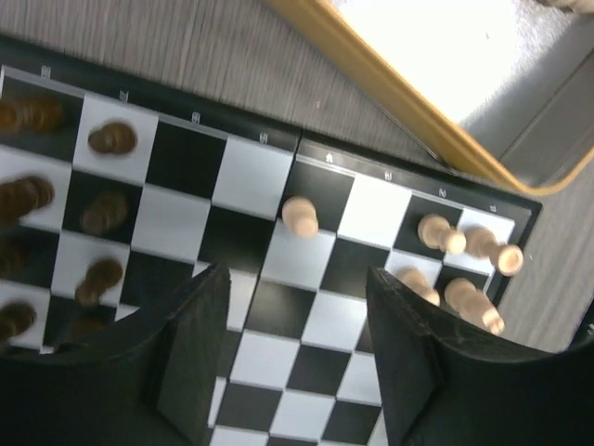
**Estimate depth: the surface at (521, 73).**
About 20.9 cm.

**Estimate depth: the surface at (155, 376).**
About 7.7 cm.

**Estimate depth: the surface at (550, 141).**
About 19.4 cm.

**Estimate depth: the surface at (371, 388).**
About 23.6 cm.

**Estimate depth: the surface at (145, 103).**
About 17.8 cm.

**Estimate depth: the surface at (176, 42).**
About 18.8 cm.

